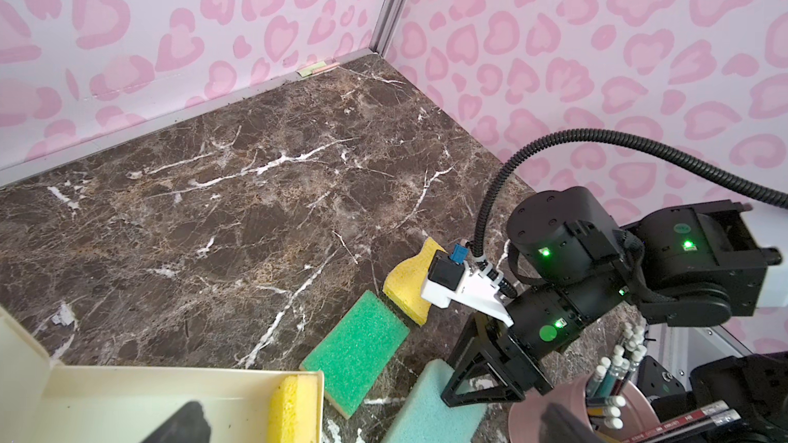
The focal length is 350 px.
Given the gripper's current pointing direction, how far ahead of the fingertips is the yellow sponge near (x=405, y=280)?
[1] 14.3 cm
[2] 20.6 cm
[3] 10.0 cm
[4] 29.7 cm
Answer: [4]
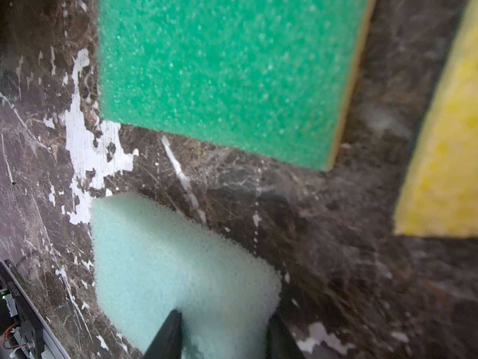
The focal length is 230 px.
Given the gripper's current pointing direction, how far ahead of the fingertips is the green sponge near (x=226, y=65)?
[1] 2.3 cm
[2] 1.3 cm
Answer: [1]
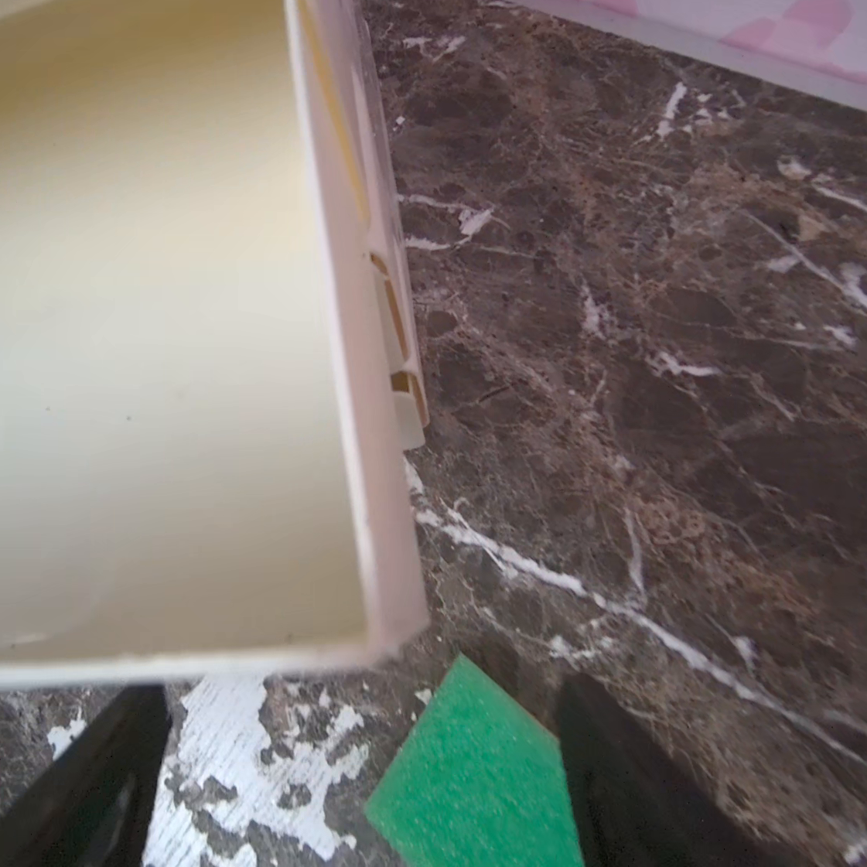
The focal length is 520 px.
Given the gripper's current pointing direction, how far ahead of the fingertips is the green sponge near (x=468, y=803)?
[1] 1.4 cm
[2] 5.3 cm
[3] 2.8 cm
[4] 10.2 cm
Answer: [2]
